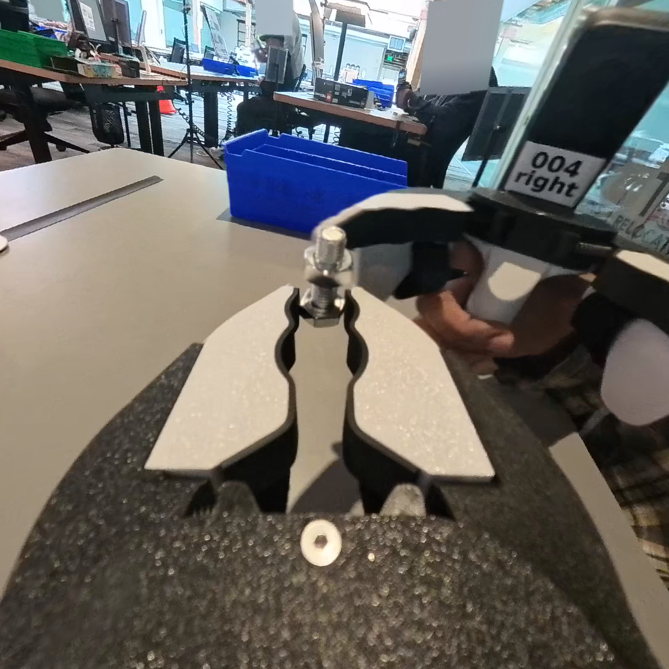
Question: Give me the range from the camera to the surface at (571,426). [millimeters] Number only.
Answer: 288

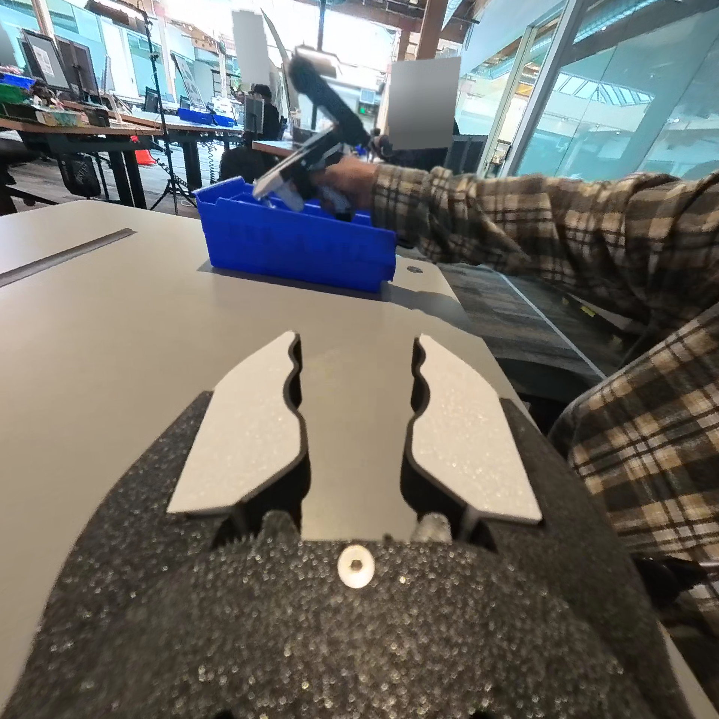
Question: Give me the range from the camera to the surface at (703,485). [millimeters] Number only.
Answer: 233

